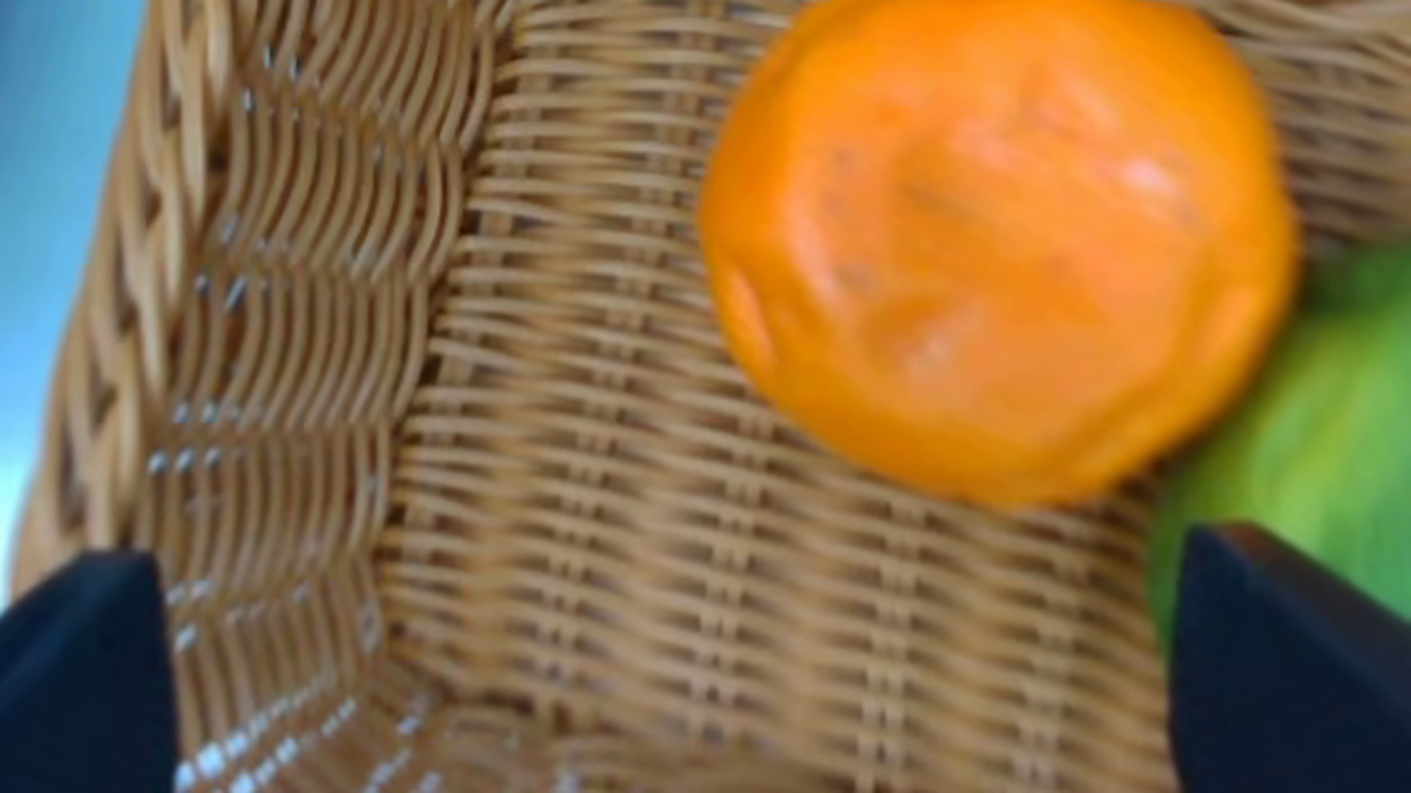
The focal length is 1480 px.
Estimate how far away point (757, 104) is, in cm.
19.4
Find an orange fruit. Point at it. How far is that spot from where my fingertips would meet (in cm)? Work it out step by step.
Where the fingertips would meet: pixel (676, 617), depth: about 12.0 cm
Orange fruit: pixel (992, 228), depth: about 17.5 cm
Forward = object depth - fingertip depth = 17.5 - 12.0 = 5.5 cm
Right of the fingertips: about 3.9 cm
Down from the fingertips: about -3.1 cm
Total distance = sqrt(forward^2 + right^2 + down^2) = sqrt(5.5^2 + 3.9^2 + (-3.1)^2) = 7.4 cm
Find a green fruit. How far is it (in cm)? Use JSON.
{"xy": [1313, 423], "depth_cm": 17.8}
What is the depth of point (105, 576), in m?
0.115
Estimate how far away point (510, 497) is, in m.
0.233
